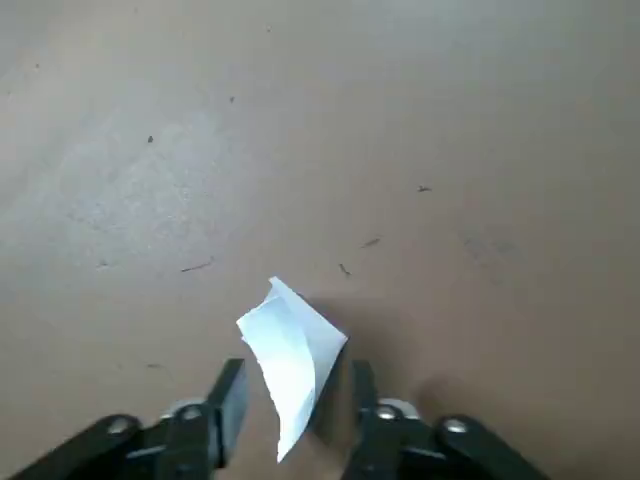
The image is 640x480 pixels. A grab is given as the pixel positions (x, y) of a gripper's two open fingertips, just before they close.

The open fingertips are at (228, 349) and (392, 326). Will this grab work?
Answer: No

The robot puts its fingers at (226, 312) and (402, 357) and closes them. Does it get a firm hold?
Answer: No

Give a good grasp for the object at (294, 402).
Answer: [[260, 270], [346, 433]]

